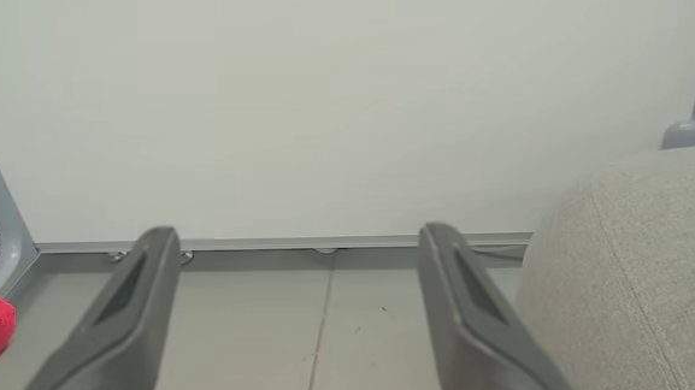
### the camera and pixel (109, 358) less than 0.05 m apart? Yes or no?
No.

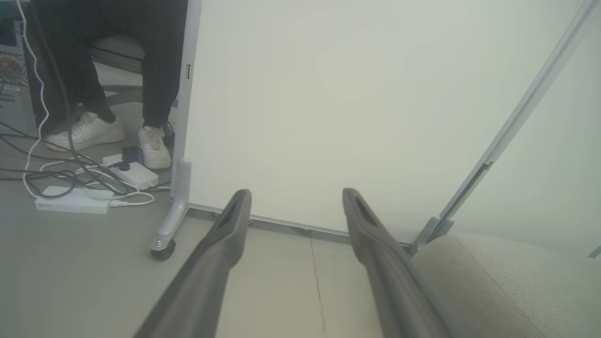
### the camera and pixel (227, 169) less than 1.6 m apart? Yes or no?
Yes.

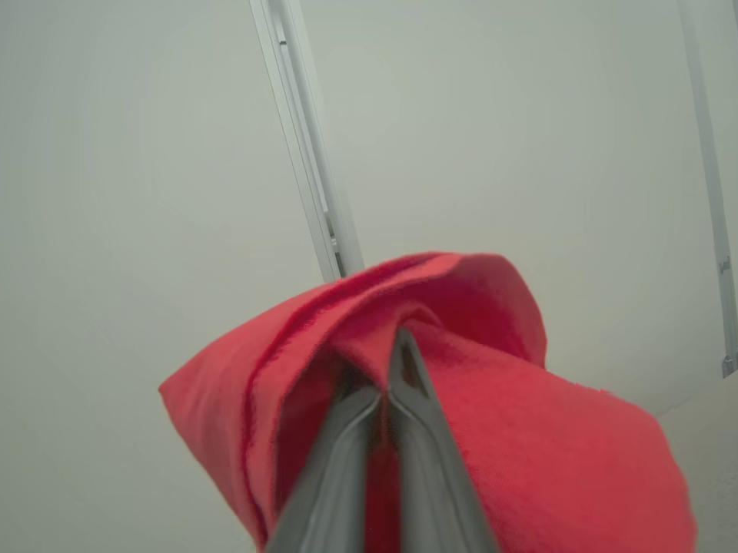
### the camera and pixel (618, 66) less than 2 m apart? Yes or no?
Yes.

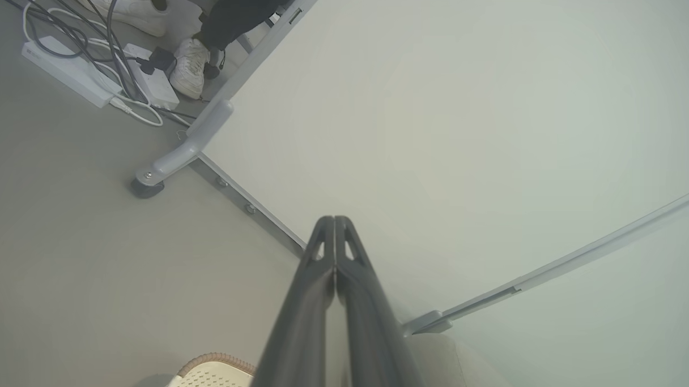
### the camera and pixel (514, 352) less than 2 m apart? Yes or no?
Yes.

